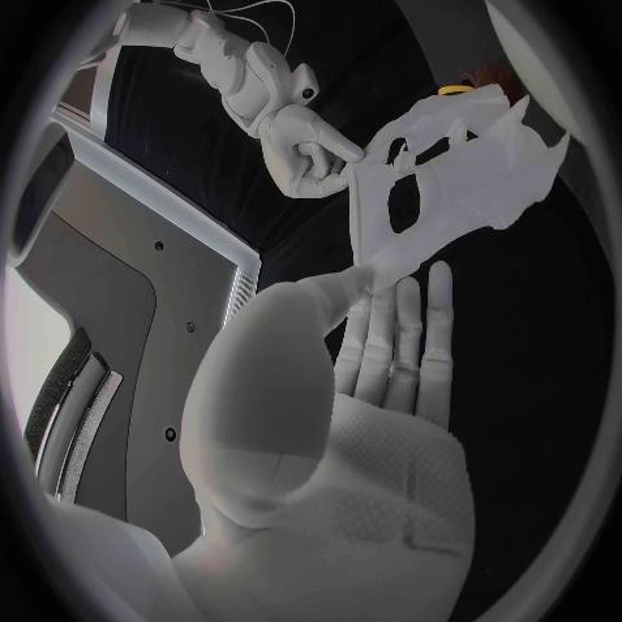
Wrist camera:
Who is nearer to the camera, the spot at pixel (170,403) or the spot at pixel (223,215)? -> spot at pixel (170,403)
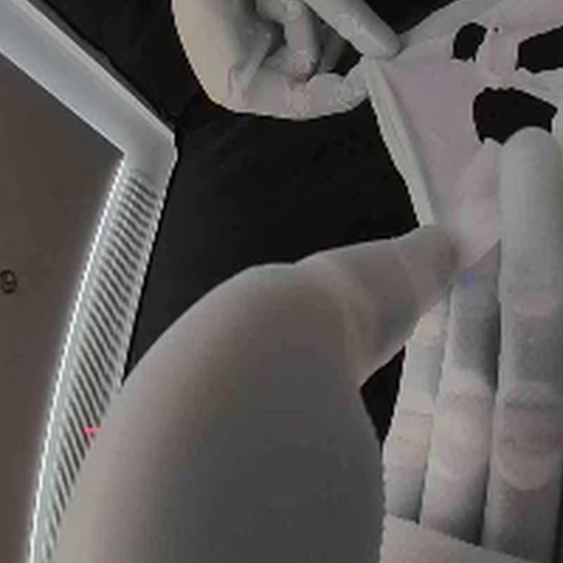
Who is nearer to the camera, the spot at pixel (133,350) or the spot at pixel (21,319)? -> spot at pixel (21,319)
